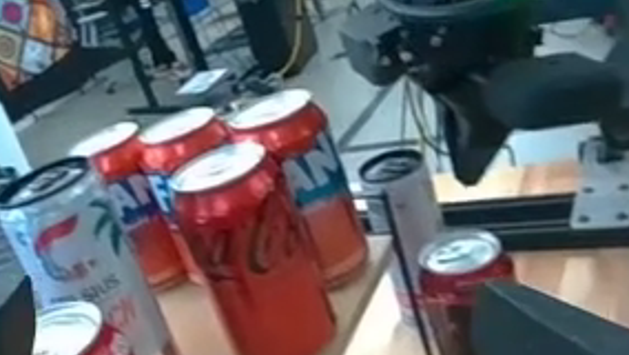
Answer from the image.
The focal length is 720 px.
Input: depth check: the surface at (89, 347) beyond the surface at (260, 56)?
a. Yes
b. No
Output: b.
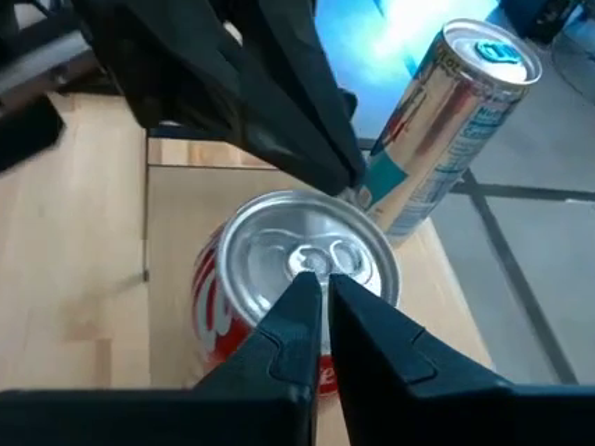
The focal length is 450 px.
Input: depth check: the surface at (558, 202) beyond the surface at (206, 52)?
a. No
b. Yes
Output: b.
